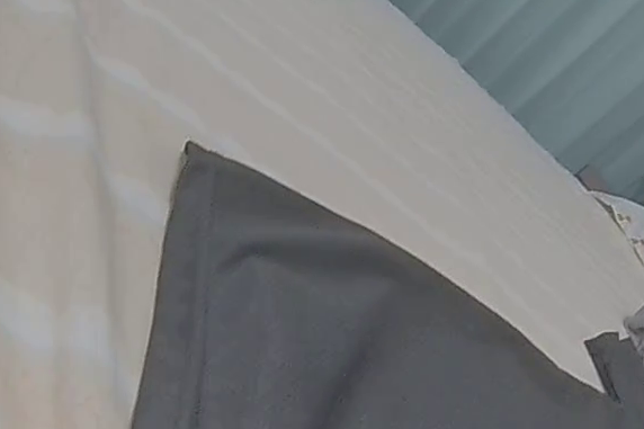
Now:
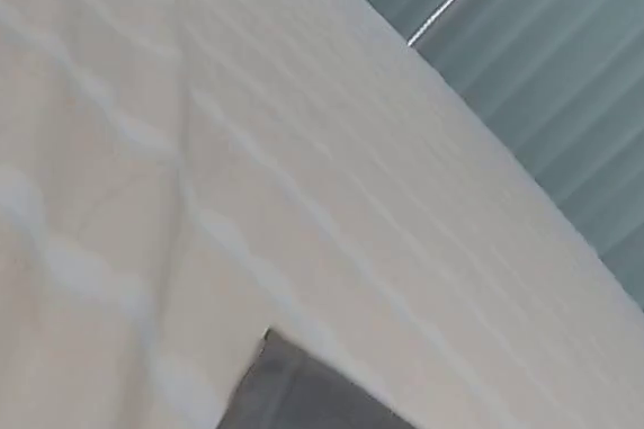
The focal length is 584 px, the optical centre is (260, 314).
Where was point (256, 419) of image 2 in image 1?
[195, 208]
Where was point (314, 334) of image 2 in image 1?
[223, 145]
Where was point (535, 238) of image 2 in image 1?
[397, 52]
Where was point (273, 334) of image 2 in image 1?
[191, 146]
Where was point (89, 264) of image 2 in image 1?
[33, 110]
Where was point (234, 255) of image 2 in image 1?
[142, 89]
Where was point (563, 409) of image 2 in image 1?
[444, 192]
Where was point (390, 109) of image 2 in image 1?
out of view
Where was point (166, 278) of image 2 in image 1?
[95, 113]
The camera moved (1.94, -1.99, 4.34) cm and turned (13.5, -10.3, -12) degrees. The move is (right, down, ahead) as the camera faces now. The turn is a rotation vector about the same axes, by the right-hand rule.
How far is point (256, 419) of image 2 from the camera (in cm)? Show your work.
Same point in image 1: (195, 208)
Lens distortion: small
With the camera's turn undone = (195, 208) rotated by (-13.5, 10.3, 12) degrees = (309, 346)
Disparity in y = 346 - 419 = -73 px
Pixels from centre = 346 - 314 = 32 px
Depth = (focal length * move down - pixels from centre * move ahead) / disparity = (584 * (-1.99) - 32 * 4.34) / (-73) = (-1162.16 - 138.88) / (-73) = -1301.04 / (-73) = 17.8 cm
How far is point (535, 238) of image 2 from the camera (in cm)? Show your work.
Same point in image 1: (397, 52)
Lens distortion: too large to triangulate
Depth by eye: about 68.4 cm
